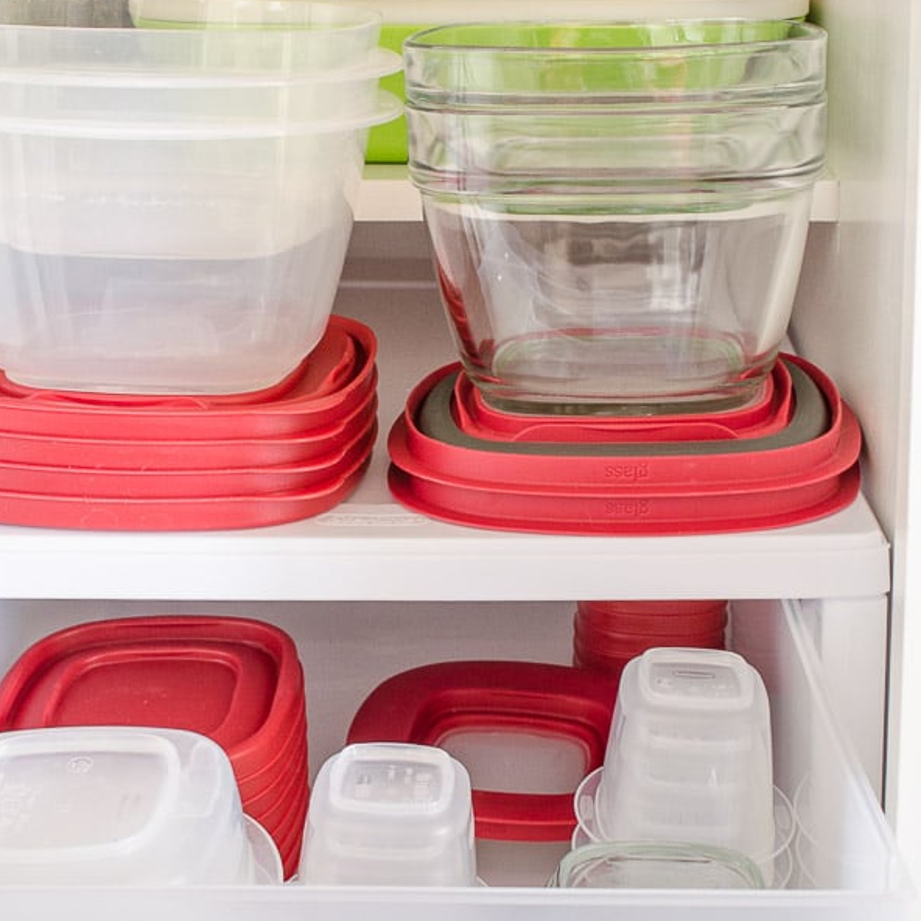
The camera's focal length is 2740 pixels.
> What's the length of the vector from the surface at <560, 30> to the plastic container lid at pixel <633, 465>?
Roughly 203 millimeters
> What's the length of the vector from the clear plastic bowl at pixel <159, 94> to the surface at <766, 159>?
Roughly 240 millimeters
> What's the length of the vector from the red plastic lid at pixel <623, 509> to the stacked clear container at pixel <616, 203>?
Roughly 124 millimeters
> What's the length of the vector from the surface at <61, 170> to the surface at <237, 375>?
Roughly 111 millimeters
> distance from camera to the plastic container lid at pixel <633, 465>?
Roughly 1082 millimeters
